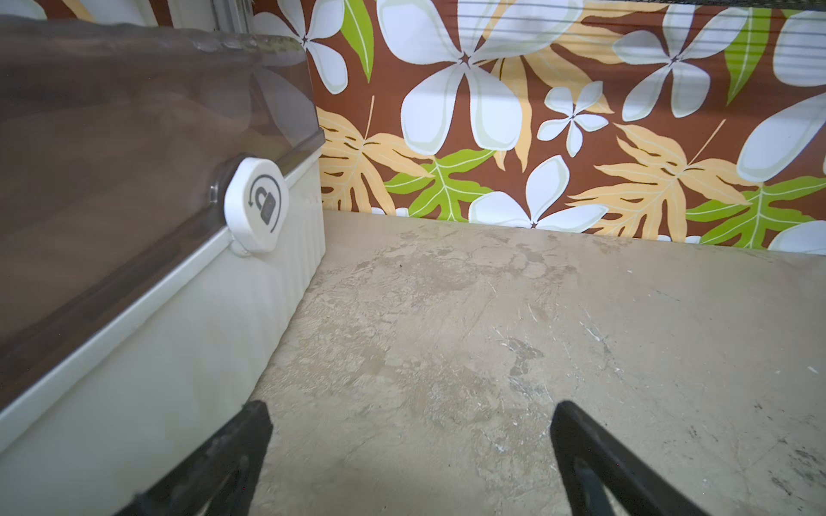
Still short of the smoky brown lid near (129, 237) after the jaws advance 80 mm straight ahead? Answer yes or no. No
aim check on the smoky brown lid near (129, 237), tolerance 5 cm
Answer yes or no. No
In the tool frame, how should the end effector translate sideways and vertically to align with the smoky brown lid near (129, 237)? 114 mm left, then 41 mm up
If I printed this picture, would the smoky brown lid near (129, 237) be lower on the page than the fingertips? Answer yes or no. No
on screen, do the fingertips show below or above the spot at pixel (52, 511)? Above
